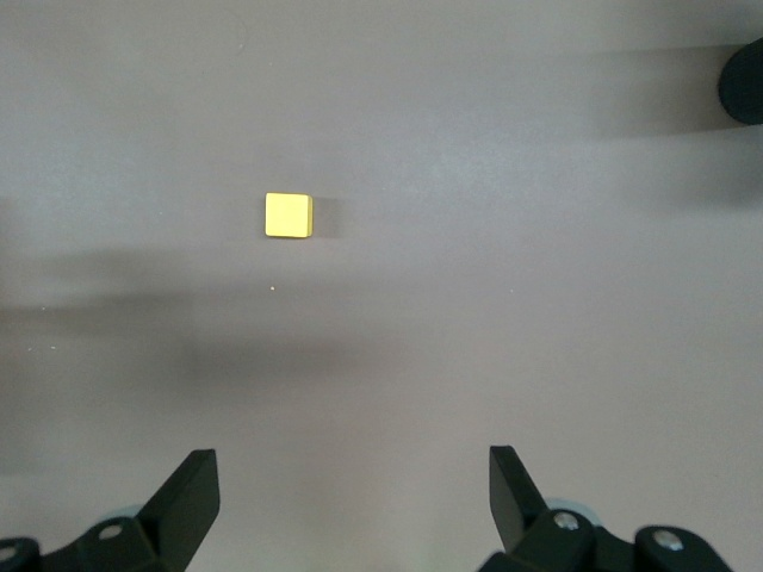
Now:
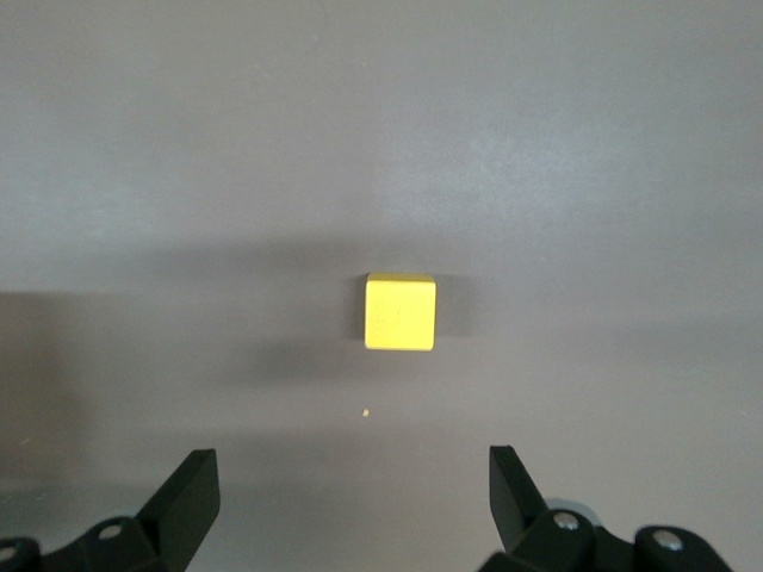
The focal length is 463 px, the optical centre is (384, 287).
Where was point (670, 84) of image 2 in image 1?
[455, 82]
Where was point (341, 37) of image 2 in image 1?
[256, 47]
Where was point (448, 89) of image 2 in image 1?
[322, 81]
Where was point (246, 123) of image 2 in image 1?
[197, 98]
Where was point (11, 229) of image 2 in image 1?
[41, 162]
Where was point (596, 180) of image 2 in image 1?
[413, 139]
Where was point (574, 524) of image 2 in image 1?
on the gripper
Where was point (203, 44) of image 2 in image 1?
[170, 48]
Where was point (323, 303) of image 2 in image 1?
[244, 214]
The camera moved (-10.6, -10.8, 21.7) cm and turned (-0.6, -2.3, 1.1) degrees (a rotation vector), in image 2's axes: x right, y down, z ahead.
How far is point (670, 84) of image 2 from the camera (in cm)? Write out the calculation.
Same point in image 1: (455, 82)
Lens distortion: small
Without the rotation = (455, 82) rotated by (0.6, 2.3, -1.1) degrees = (470, 73)
Parallax in x = 470 − 670 = -200 px
Pixels from centre = 470 − 384 = 86 px
Depth = (focal length × move right − pixels from centre × move ahead) ÷ parallax = (463 × (-10.6) − 86 × 21.7) ÷ (-200) = (-4907.8 − 1866.2) ÷ (-200) = -6774 ÷ (-200) = 33.9 cm
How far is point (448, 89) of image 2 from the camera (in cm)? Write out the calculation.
Same point in image 1: (322, 81)
Lens distortion: small
Without the rotation = (322, 81) rotated by (0.6, 2.3, -1.1) degrees = (337, 77)
Parallax in x = 337 − 448 = -111 px
Pixels from centre = 337 − 384 = -47 px
Depth = (focal length × move right − pixels from centre × move ahead) ÷ parallax = (463 × (-10.6) − (-47) × 21.7) ÷ (-111) = (-4907.8 − (-1019.9)) ÷ (-111) = -3887.9 ÷ (-111) = 35.0 cm
